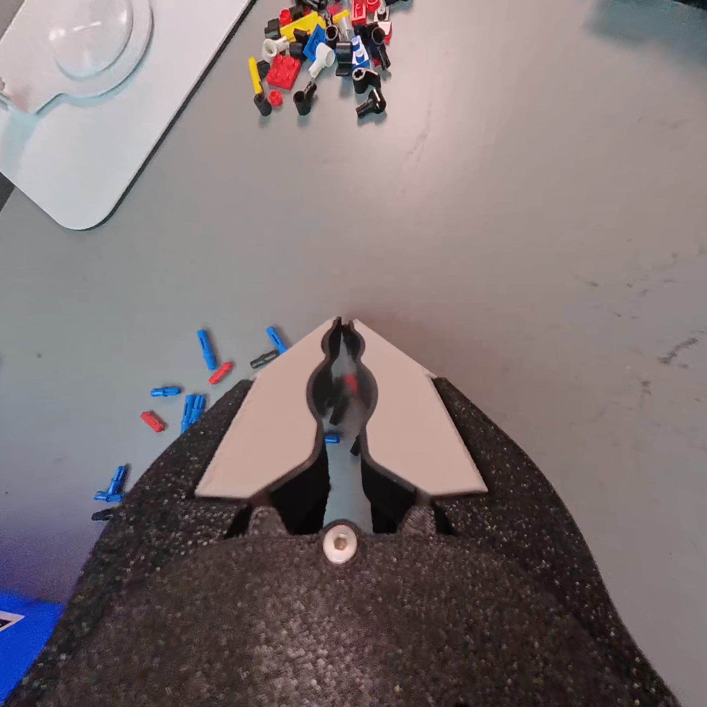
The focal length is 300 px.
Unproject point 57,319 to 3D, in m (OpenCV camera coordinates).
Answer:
(-0.194, -0.022, 0.195)

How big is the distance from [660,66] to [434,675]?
0.777 feet

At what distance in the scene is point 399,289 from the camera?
0.153m

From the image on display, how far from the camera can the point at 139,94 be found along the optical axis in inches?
7.48

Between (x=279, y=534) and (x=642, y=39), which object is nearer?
(x=279, y=534)

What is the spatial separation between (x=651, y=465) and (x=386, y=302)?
0.135 m

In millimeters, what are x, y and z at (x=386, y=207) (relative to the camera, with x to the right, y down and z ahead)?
(17, -78, 157)

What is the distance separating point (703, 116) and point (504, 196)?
0.086 meters

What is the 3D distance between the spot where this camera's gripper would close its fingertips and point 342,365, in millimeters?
22

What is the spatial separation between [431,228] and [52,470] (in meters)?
0.270

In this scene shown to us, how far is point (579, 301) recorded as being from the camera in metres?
0.136

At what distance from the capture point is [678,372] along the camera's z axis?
4.98 inches

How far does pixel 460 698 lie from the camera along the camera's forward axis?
0.037m

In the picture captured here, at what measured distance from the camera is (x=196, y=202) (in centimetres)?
18.1

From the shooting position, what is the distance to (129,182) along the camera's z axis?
0.617 ft

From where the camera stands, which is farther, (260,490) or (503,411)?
(503,411)

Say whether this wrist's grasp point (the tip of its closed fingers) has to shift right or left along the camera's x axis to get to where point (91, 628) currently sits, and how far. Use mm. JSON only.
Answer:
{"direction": "left", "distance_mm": 40}

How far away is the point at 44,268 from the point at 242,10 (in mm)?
207

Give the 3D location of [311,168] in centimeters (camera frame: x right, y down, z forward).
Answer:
(-2.4, -10.4, 16.7)

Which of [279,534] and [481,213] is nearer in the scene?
[279,534]

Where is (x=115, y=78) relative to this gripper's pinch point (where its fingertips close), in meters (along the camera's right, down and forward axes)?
(-0.152, -0.161, 0.037)

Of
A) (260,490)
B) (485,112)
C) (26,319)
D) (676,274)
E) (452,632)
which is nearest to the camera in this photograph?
(452,632)

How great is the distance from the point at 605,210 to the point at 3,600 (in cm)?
39.2

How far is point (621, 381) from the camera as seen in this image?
0.131m

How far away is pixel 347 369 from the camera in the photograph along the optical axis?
15.5 centimetres

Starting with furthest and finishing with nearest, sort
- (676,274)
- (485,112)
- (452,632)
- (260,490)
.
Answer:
(485,112), (676,274), (260,490), (452,632)

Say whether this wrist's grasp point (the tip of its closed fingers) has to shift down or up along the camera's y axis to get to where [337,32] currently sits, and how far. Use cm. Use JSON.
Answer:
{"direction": "up", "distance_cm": 16.0}
